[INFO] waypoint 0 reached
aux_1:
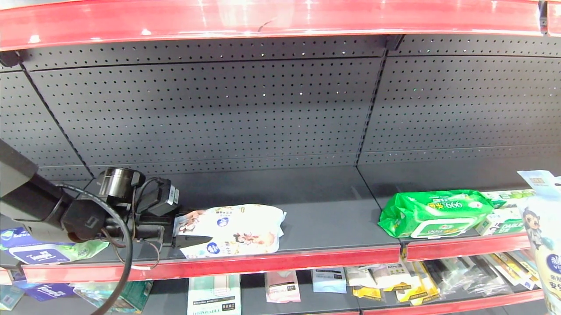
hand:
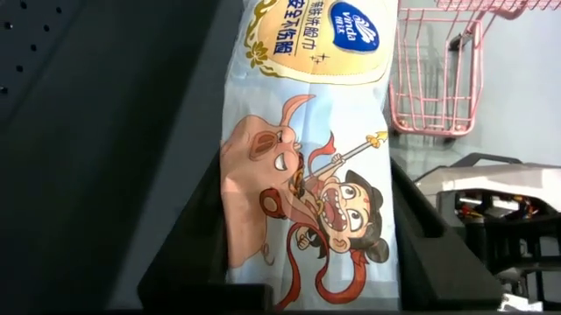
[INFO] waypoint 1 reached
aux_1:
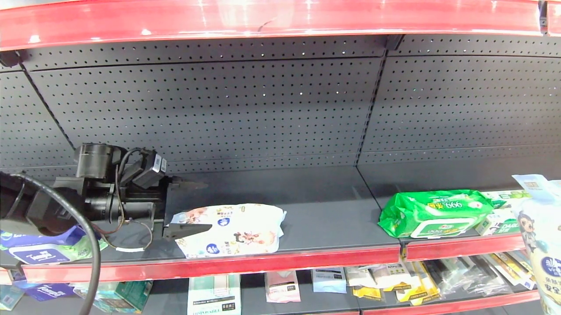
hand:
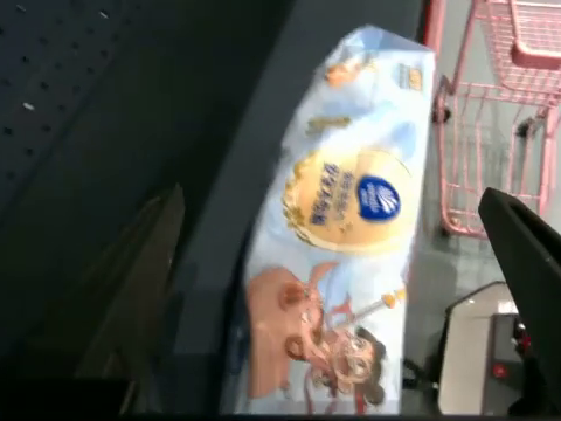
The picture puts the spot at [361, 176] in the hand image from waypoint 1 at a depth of 16.1 centimeters.
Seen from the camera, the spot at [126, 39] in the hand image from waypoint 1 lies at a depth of 39.1 centimeters.
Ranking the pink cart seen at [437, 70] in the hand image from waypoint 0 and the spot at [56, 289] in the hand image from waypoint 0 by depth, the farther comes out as the pink cart seen at [437, 70] in the hand image from waypoint 0.
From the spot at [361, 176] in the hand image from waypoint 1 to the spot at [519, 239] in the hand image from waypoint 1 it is 7.1 centimeters.
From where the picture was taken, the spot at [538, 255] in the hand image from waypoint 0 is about 75.1 centimeters away.
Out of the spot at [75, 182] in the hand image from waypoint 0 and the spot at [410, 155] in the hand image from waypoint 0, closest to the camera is the spot at [75, 182] in the hand image from waypoint 0.
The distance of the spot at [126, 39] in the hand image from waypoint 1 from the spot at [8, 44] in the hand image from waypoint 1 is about 11.4 centimeters.
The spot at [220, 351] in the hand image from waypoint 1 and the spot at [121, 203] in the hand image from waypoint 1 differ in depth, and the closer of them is the spot at [220, 351] in the hand image from waypoint 1.
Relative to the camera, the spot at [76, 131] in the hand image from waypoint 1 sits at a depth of 35.0 centimeters.
